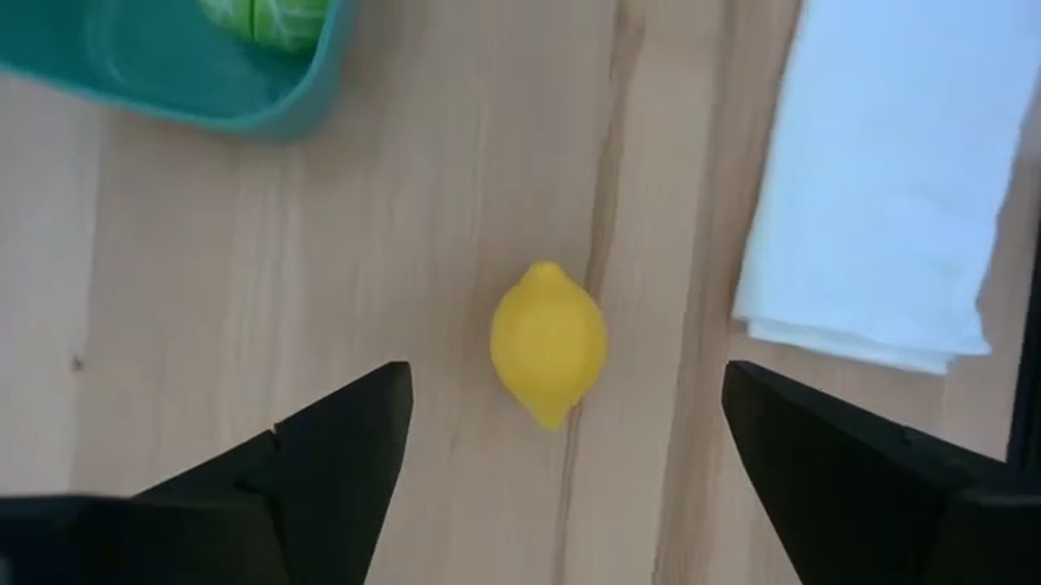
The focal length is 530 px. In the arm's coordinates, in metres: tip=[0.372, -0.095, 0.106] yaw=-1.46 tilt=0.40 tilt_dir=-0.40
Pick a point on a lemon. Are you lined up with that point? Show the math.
Lemon: at (547, 343)
Where the gripper would land: (510, 351)
Offset right in the picture ~ 0.011 m
Offset up in the picture ~ 0.003 m
Picture right, in the arm's axes = (cos(yaw), sin(yaw)) = (cos(-1.46), sin(-1.46)) = (0.111, -0.994)
Picture up, in the arm's axes = (-sin(yaw), cos(yaw)) = (0.994, 0.111)
Move = offset right * picture right + offset up * picture up = 0.011 * (0.111, -0.994) + 0.003 * (0.994, 0.111) = (0.004, -0.011) m
Goal = tip + move = (0.372, -0.095) + (0.004, -0.011) = (0.376, -0.106) m
Distance to move = sqrt(0.004**2 + (-0.011)**2) = 0.012 m
Lined up (within 0.02 m)? 0.012 < 0.02, so yes
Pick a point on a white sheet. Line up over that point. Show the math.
White sheet: at (887, 179)
Where the gripper would land: (510, 351)
Offset right in the picture ~ 0.175 m
Offset up in the picture ~ 0.071 m
Picture right, in the arm's axes = (cos(yaw), sin(yaw)) = (cos(-1.46), sin(-1.46)) = (0.111, -0.994)
Picture up, in the arm's axes = (-sin(yaw), cos(yaw)) = (0.994, 0.111)
Move = offset right * picture right + offset up * picture up = 0.175 * (0.111, -0.994) + 0.071 * (0.994, 0.111) = (0.090, -0.166) m
Goal = tip + move = (0.372, -0.095) + (0.090, -0.166) = (0.462, -0.261) m
Distance to move = sqrt(0.090**2 + (-0.166)**2) = 0.189 m
Lined up to begin with (within 0.02 m)? 0.189 >= 0.02, so no
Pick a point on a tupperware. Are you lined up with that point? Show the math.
Tupperware: at (179, 73)
Where the gripper would land: (510, 351)
Offset right in the picture ~ -0.118 m
Offset up in the picture ~ 0.100 m
Picture right, in the arm's axes = (cos(yaw), sin(yaw)) = (cos(-1.46), sin(-1.46)) = (0.111, -0.994)
Picture up, in the arm's axes = (-sin(yaw), cos(yaw)) = (0.994, 0.111)
Move = offset right * picture right + offset up * picture up = -0.118 * (0.111, -0.994) + 0.100 * (0.994, 0.111) = (0.086, 0.128) m
Goal = tip + move = (0.372, -0.095) + (0.086, 0.128) = (0.458, 0.033) m
Distance to move = sqrt(0.086**2 + 0.128**2) = 0.154 m
Lined up (within 0.02 m)? 0.154 >= 0.02, so no
